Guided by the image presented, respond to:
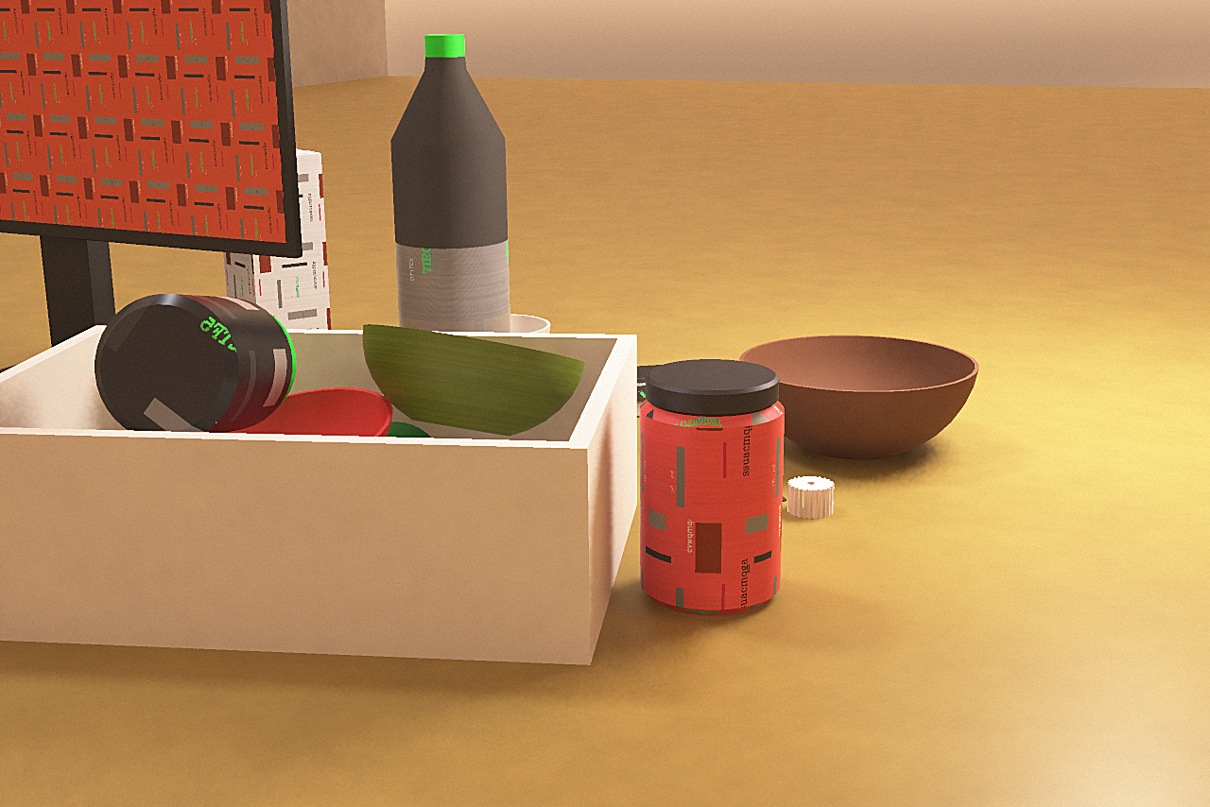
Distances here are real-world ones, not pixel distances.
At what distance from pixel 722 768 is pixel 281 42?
695 mm

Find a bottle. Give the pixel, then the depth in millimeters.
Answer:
(450,201), 1147 millimeters

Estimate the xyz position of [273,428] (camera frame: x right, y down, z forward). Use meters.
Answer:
(-0.213, 0.016, 0.984)

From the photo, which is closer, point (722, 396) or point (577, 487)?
point (577, 487)

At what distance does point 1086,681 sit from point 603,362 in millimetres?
383

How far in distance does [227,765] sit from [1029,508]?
1.900ft

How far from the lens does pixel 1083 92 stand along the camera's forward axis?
15.727ft

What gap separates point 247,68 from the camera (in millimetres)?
1170

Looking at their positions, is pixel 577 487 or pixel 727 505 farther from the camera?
pixel 727 505

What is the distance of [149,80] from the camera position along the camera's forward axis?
1216 millimetres

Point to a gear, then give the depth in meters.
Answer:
(810, 497), 1.021 meters

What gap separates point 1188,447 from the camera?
1173 mm

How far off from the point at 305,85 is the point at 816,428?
4.637m

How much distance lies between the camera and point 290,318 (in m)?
1.349

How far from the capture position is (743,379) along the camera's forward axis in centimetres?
85.7

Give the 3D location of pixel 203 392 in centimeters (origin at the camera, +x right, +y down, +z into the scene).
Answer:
(-22.2, -0.6, 84.5)

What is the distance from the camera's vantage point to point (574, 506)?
30.95 inches

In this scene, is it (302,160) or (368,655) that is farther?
(302,160)

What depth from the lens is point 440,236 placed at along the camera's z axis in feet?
3.785
